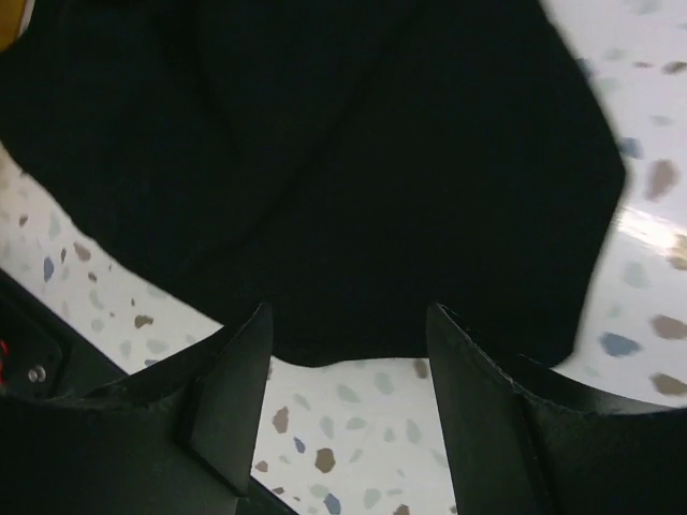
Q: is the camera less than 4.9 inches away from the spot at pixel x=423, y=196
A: No
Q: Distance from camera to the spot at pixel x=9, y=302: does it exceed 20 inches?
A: No
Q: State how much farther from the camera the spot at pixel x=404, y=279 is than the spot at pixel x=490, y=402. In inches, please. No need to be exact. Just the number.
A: 7
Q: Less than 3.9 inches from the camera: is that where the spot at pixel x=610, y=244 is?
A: No
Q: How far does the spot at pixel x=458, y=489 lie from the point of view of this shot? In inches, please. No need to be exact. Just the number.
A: 4
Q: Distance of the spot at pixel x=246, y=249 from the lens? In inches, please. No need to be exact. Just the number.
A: 11
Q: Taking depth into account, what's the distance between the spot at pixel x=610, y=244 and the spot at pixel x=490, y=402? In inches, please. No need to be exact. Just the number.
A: 7
